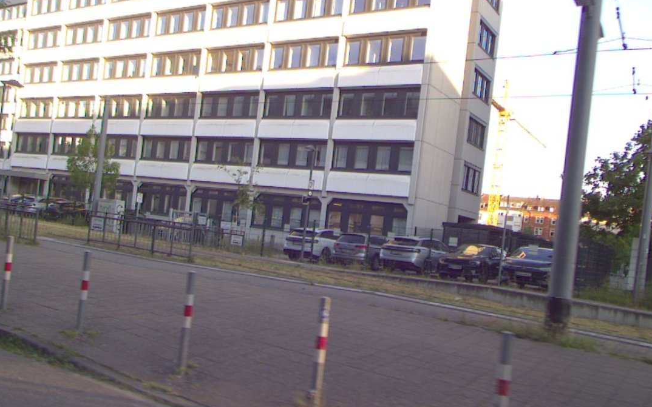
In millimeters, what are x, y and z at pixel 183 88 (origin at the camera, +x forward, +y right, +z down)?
(45373, -10718, -8237)

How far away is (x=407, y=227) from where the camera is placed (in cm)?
3463

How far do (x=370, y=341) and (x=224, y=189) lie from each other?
3636 cm

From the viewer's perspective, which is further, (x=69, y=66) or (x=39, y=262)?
(x=69, y=66)

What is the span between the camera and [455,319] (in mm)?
9651

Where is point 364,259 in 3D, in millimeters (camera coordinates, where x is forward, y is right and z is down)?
(23962, 1540, 2194)

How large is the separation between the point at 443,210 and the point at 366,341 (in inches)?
1230

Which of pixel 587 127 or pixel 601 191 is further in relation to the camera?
pixel 601 191

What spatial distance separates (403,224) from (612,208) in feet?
49.4

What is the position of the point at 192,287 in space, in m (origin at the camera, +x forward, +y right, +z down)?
(10.34, -2.32, 1.42)

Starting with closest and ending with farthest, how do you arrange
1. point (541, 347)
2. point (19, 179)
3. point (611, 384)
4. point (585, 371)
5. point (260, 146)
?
point (611, 384), point (585, 371), point (541, 347), point (260, 146), point (19, 179)

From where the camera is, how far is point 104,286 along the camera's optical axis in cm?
962

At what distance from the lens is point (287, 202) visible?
1562 inches

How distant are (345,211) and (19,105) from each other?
124 feet

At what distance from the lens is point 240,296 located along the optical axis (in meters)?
9.79

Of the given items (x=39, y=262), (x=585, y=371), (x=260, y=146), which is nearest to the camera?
(x=585, y=371)

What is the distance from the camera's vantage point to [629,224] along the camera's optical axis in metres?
25.2

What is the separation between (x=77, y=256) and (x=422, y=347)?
10.2 metres

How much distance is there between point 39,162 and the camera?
54604 mm

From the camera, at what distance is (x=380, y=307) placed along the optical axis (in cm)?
1001

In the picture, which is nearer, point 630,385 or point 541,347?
point 630,385

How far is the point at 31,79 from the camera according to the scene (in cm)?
5715

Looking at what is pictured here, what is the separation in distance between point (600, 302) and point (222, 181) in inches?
1160
